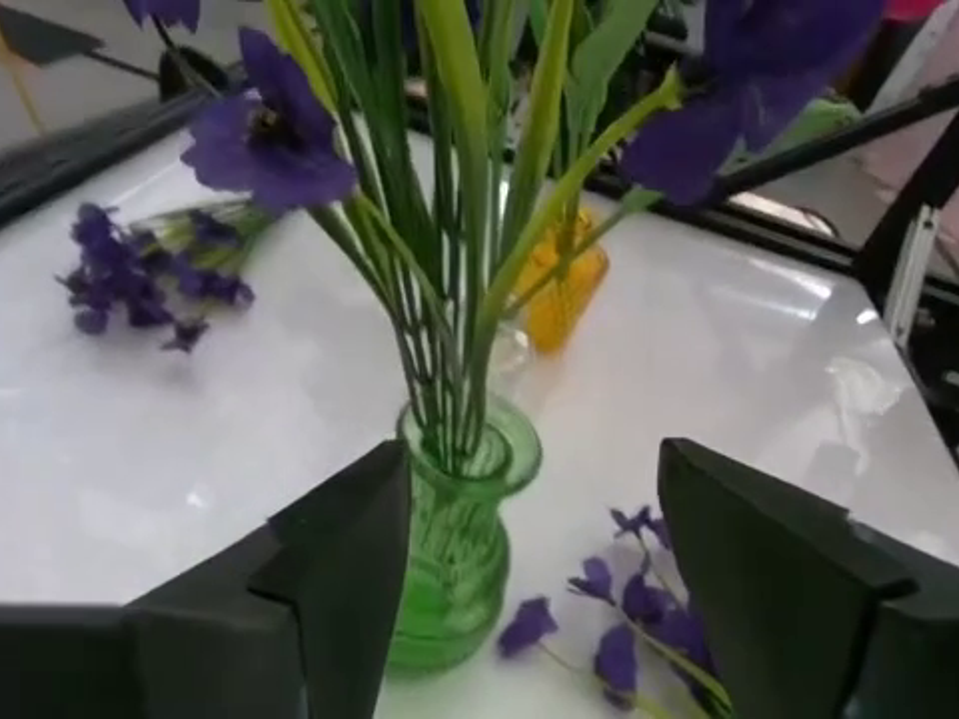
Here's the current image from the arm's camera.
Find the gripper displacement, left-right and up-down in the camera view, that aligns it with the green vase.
left: 1.5 centimetres; down: 9.1 centimetres
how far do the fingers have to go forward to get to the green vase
about 10.3 centimetres
